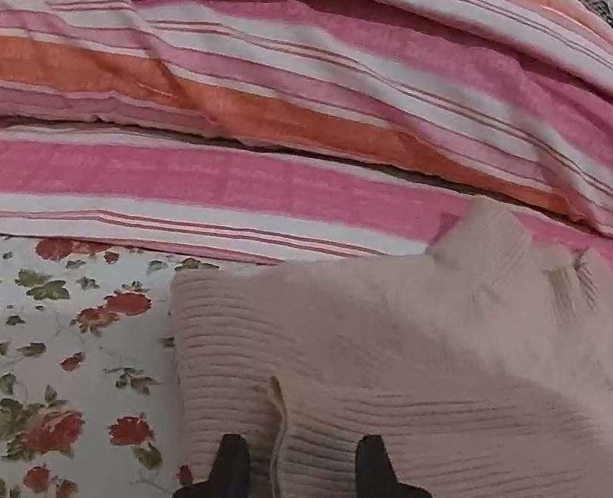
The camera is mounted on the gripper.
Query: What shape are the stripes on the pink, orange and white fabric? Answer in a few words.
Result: Long, slightly wavy bands
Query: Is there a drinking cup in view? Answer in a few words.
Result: No, there isn't.
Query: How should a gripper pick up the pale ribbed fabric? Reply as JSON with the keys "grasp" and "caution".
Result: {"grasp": "pinch a raised fold or loose edge of the ribbed fabric", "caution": "lift gently so it doesn't stretch, and avoid catching the bedding underneath"}
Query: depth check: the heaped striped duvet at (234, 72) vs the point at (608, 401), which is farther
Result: heaped striped duvet at (234, 72)
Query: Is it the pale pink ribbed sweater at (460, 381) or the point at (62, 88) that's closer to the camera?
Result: pale pink ribbed sweater at (460, 381)
